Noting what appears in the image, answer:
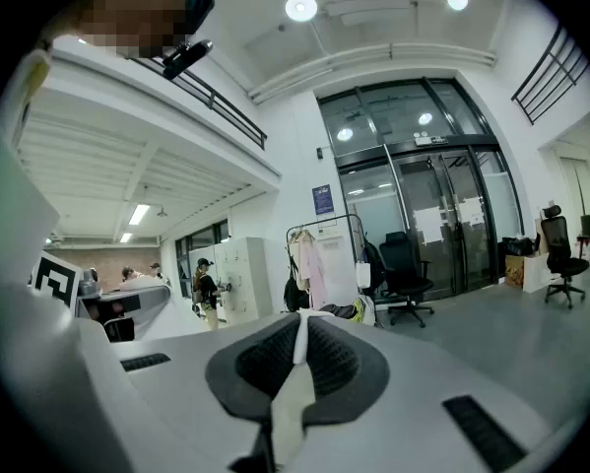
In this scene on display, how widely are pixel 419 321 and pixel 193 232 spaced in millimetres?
5573

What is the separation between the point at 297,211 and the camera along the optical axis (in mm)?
2531

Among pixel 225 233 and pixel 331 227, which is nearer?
pixel 331 227

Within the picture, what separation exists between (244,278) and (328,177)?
85.82 inches

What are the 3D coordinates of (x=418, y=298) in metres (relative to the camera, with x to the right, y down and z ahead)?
(2.079, 1.046, 1.960)

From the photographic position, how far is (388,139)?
229.0cm

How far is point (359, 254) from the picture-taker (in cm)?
242.6

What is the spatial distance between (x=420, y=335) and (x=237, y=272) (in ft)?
9.209

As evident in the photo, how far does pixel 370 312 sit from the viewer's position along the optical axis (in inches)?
59.39

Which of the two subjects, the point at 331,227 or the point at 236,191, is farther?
the point at 236,191

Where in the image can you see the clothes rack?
(323,265)

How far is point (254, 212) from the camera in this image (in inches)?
114.79

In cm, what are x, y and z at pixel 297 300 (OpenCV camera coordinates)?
(3.7, 90.0, 201.1)

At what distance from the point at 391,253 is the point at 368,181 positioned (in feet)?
4.408

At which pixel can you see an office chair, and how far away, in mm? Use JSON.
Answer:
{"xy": [406, 271], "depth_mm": 1926}

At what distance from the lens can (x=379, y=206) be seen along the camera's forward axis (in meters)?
2.333

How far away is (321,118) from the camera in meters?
2.404

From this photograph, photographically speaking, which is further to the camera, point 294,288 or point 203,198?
point 203,198

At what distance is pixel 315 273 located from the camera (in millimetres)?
1935
